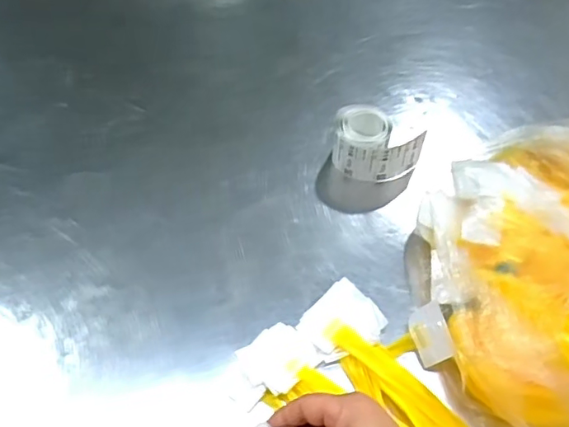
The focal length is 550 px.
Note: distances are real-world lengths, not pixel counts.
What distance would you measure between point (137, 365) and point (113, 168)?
0.261 metres

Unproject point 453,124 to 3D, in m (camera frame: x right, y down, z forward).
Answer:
(0.233, -0.124, 0.756)

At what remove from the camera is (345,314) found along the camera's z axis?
0.570 metres

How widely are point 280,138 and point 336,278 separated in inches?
8.57

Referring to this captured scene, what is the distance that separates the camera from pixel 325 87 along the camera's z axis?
0.787m

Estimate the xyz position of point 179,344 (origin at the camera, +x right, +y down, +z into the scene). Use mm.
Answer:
(-110, 138, 574)

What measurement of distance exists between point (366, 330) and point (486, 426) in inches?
5.56

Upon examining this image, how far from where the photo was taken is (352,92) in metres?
0.809

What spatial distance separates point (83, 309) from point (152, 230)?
0.118 metres

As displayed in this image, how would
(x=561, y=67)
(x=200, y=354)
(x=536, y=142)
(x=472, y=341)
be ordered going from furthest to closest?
(x=561, y=67) → (x=536, y=142) → (x=200, y=354) → (x=472, y=341)

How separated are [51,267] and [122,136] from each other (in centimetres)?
19.9

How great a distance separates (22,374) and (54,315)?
6.7 centimetres

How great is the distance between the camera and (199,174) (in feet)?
2.271

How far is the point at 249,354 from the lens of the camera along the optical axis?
21.62 inches

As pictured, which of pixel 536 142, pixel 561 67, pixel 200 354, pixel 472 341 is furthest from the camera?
pixel 561 67

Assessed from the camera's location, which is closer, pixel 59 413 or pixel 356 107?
pixel 59 413

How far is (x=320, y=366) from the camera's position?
553 millimetres

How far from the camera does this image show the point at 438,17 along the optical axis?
0.893 meters

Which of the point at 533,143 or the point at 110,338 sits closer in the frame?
the point at 110,338

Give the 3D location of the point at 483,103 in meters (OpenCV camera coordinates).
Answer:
(0.283, -0.157, 0.778)

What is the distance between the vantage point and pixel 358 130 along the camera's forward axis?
65.8 centimetres

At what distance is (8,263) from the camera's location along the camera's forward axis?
2.053 feet

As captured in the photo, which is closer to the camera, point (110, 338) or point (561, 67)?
point (110, 338)
